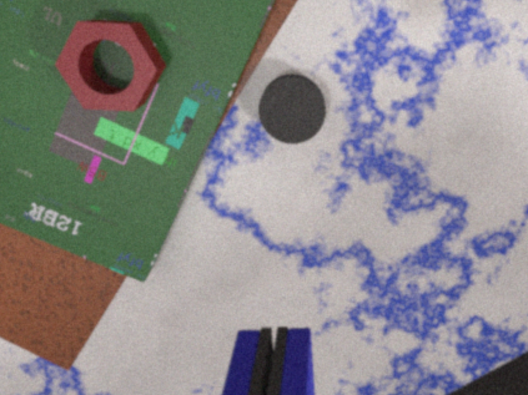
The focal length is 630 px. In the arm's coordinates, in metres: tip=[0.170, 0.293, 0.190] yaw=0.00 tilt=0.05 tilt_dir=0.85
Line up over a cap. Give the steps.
Cap: at (292, 109)
Where the gripper would land: (300, 108)
Error right in the image ≈ -0.004 m
Error up in the image ≈ -0.001 m
Image right, in the arm's axes = (cos(yaw), sin(yaw)) = (cos(0.00), sin(0.00)) = (1.000, 0.000)
Image up, in the arm's axes = (-sin(yaw), cos(yaw)) = (0.000, 1.000)
Move = error right · image right + error up · image up = -0.004 · (1.000, 0.000) + (-0.001) · (0.000, 1.000) = (-0.004, -0.001) m
Goal = tip + move = (0.170, 0.293) + (-0.004, -0.001) = (0.166, 0.292) m
Distance to move = √((-0.004)² + (-0.001)²) = 0.004 m
Lined up to begin with (within 0.02 m)? 0.004 < 0.02, so yes
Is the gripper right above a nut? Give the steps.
Nut: at (85, 71)
Where the gripper would land: (300, 108)
Error right in the image ≈ -0.097 m
Error up in the image ≈ 0.023 m
Image right, in the arm's axes = (cos(yaw), sin(yaw)) = (cos(0.00), sin(0.00)) = (1.000, 0.000)
Image up, in the arm's axes = (-sin(yaw), cos(yaw)) = (0.000, 1.000)
Move = error right · image right + error up · image up = -0.097 · (1.000, 0.000) + 0.023 · (0.000, 1.000) = (-0.097, 0.023) m
Goal = tip + move = (0.170, 0.293) + (-0.097, 0.023) = (0.073, 0.316) m
Distance to move = √((-0.097)² + 0.023²) = 0.100 m
Lined up (within 0.02 m)? 0.100 ≥ 0.02, so no
